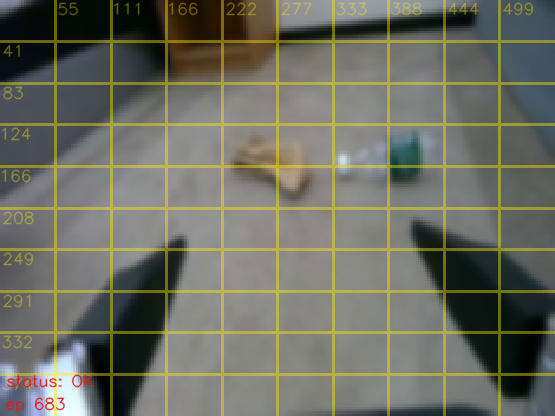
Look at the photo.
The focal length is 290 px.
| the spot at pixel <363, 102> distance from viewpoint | 0.796 m |
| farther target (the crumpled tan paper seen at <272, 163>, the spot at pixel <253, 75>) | The spot at pixel <253, 75> |
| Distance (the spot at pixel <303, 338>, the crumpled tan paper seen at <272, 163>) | 0.296 m |
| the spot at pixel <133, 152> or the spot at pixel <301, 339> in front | The spot at pixel <301, 339> |
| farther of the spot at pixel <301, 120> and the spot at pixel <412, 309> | The spot at pixel <301, 120> |
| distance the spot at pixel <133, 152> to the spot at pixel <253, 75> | 0.525 m |
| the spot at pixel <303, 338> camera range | 0.353 m |
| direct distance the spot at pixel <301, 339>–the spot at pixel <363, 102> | 0.597 m |
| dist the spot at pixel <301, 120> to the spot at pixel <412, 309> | 0.512 m |
